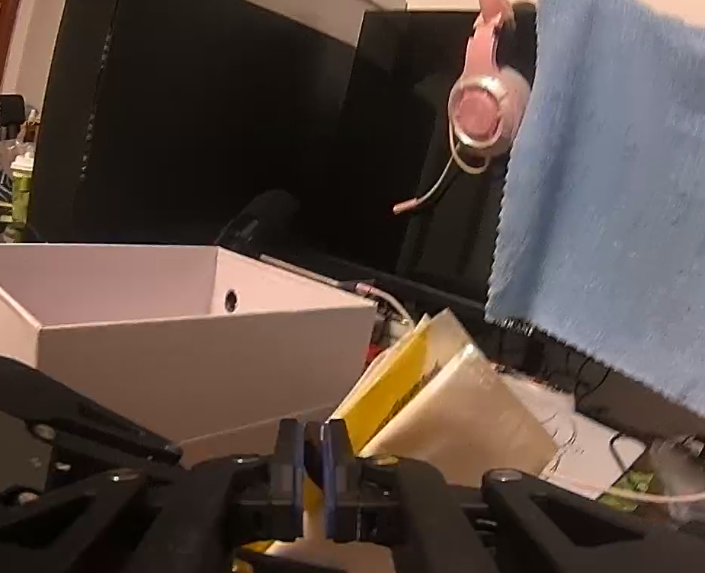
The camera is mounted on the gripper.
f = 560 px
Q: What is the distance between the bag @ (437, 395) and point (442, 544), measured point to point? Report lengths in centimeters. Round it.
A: 10 cm
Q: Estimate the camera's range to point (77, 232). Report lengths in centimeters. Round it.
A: 55 cm
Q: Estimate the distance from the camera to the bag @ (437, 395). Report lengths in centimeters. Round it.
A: 17 cm
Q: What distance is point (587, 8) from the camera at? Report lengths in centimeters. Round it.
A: 50 cm
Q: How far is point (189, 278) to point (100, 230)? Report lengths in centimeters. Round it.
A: 12 cm
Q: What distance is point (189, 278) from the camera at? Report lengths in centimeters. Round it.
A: 56 cm
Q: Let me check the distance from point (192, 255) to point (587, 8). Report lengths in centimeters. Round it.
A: 48 cm
